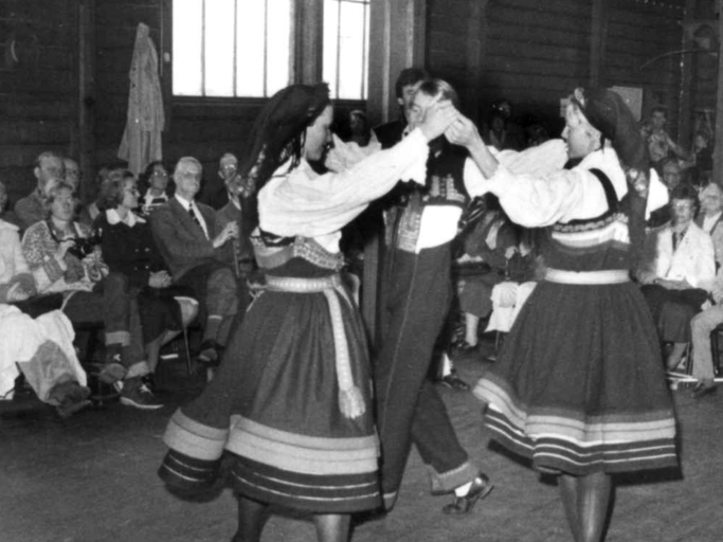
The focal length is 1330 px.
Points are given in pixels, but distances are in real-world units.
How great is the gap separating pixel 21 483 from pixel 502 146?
7817 millimetres

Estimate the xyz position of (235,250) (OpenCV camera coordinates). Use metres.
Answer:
(-0.75, -0.12, 7.96)

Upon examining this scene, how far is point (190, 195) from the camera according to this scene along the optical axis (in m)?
8.10

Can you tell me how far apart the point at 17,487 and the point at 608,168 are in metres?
2.88

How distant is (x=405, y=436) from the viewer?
5.06 metres

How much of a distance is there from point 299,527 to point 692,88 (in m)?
15.7

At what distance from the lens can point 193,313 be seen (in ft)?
25.8

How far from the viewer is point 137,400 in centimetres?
714

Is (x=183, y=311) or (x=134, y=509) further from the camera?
(x=183, y=311)

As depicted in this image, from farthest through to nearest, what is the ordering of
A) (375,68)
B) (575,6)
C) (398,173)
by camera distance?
(575,6) > (375,68) > (398,173)

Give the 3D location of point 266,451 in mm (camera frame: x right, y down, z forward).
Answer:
(-283, 536, 3942)

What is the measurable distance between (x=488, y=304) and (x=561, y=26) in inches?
369

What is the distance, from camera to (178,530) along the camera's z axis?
16.4 ft

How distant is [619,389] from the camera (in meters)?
4.18

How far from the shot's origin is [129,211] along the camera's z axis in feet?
26.1

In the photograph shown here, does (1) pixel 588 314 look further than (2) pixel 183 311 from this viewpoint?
No

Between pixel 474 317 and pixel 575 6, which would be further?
pixel 575 6

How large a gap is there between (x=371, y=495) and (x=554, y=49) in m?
13.7

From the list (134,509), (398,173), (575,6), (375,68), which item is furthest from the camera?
(575,6)

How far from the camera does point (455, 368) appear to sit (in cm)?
824

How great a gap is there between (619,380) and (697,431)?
2.83m

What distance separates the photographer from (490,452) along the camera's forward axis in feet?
20.7

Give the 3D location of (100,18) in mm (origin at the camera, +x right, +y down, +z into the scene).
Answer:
(-2151, -2076, 10983)
